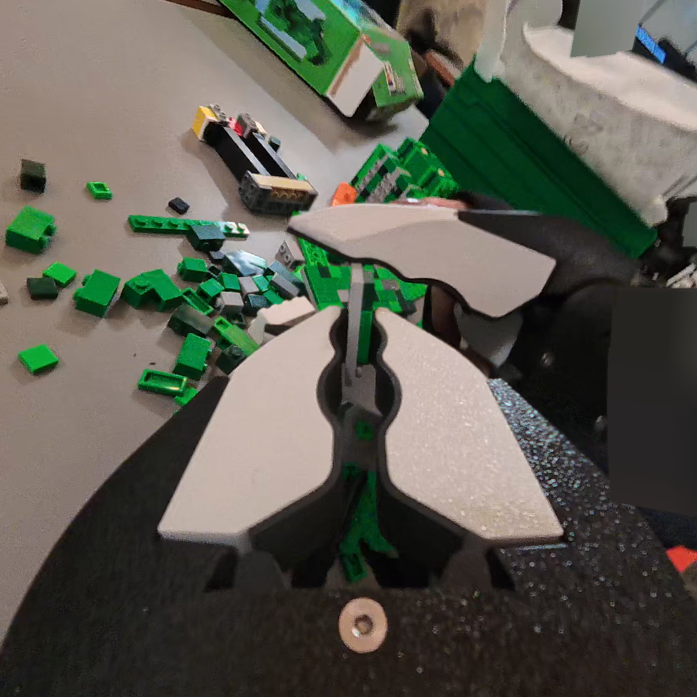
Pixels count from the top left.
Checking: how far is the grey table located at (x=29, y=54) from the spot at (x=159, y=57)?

103 mm

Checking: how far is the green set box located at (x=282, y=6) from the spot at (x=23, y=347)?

458 mm

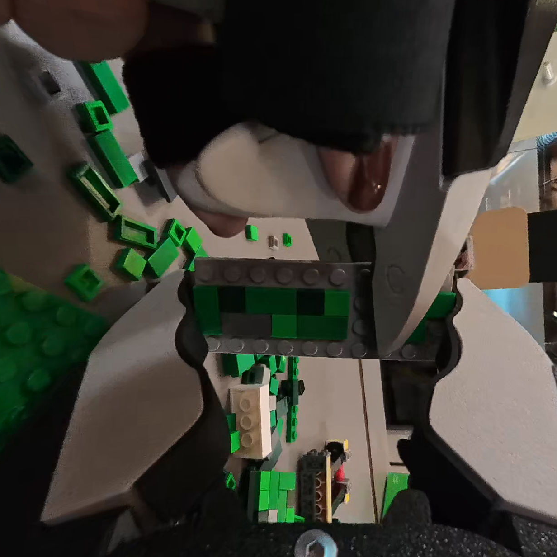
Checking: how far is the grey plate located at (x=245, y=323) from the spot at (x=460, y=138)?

79 mm

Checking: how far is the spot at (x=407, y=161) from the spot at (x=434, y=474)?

64 mm

